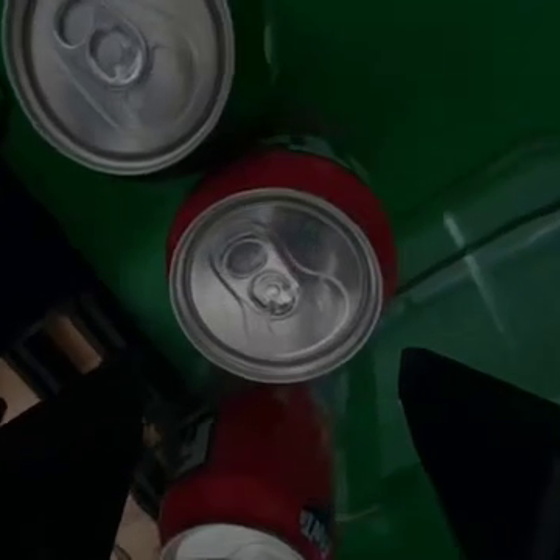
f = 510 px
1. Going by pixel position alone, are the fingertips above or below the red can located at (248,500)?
above
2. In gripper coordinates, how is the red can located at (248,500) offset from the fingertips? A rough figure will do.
0 cm left, 7 cm down, 4 cm forward
